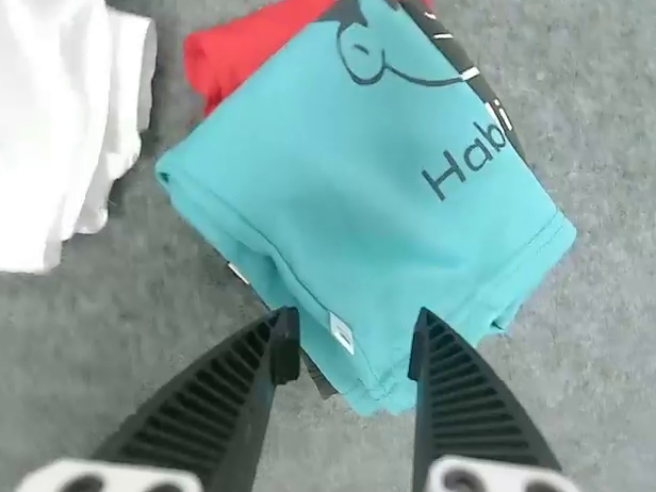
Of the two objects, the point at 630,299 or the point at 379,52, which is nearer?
the point at 379,52

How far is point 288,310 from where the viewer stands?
0.129 m

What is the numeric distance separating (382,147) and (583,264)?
0.203 m

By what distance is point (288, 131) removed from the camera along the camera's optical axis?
0.609 ft

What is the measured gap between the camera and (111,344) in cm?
23.8

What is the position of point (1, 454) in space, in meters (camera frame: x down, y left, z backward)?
(0.097, 0.152, -0.224)

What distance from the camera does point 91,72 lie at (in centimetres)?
19.1

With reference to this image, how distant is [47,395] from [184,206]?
129mm

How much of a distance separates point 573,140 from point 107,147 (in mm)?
287

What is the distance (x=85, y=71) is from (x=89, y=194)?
0.163 ft

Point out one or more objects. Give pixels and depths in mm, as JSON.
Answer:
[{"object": "red shirt", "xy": [244, 47], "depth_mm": 223}, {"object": "teal shirt", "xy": [356, 180], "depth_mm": 197}]

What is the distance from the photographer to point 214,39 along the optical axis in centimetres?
21.9

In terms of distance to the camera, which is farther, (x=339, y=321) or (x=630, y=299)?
(x=630, y=299)

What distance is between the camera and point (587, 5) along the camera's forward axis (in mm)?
325

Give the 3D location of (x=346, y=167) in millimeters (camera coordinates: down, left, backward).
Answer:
(-32, -8, -195)

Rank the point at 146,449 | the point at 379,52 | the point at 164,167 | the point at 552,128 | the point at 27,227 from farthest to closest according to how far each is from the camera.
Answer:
the point at 552,128, the point at 379,52, the point at 27,227, the point at 164,167, the point at 146,449

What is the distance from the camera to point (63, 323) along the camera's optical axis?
232 mm

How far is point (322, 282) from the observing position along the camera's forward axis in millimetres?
187
